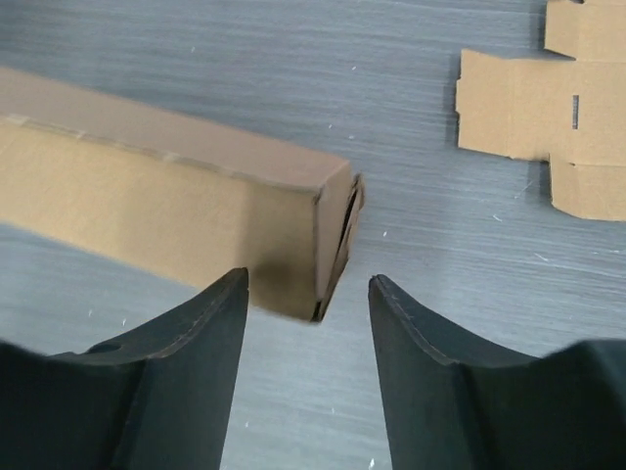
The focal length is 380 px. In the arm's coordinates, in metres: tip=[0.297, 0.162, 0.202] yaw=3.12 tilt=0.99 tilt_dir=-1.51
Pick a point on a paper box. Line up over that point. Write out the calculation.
Paper box: at (183, 198)
Spot straight below the gripper: (308, 280)
Gap right in the image ≈ -0.050 m
Gap up in the image ≈ 0.033 m
Image right, in the arm's axes = (cos(yaw), sin(yaw)) = (cos(3.12), sin(3.12)) = (-1.000, 0.022)
Image up, in the arm's axes = (-sin(yaw), cos(yaw)) = (-0.022, -1.000)
Move = gap right × image right + gap up × image up = -0.050 × (-1.000, 0.022) + 0.033 × (-0.022, -1.000) = (0.049, -0.034) m
Target = tip + move = (0.297, 0.162) + (0.049, -0.034) = (0.346, 0.128) m
Distance to move = √(0.049² + (-0.034)²) = 0.060 m
Already lined up (within 0.02 m)? 0.060 ≥ 0.02, so no
